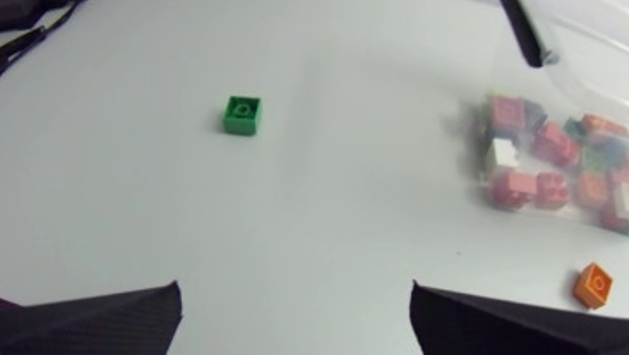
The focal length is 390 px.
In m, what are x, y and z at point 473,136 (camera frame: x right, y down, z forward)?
(0.174, -0.046, 0.397)

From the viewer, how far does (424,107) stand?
16.34 inches

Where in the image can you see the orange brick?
(592, 285)

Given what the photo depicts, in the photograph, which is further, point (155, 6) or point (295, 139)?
point (155, 6)

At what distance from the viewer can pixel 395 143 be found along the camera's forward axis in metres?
0.383

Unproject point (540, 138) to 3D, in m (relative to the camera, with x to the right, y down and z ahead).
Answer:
(0.194, -0.035, 0.292)

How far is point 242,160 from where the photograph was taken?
35.9 cm

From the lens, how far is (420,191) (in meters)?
0.353

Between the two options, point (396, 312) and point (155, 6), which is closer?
point (396, 312)

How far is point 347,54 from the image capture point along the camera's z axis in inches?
18.02

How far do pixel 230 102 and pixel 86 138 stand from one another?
0.540 ft

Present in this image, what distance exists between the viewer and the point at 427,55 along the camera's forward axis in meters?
0.470

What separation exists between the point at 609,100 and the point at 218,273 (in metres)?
0.310

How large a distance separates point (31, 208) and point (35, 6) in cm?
41.0

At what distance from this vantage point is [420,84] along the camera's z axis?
43.6cm

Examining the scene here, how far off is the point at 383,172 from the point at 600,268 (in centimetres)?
24.0

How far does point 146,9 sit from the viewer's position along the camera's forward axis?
19.92 inches

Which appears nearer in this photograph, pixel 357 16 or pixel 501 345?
pixel 501 345
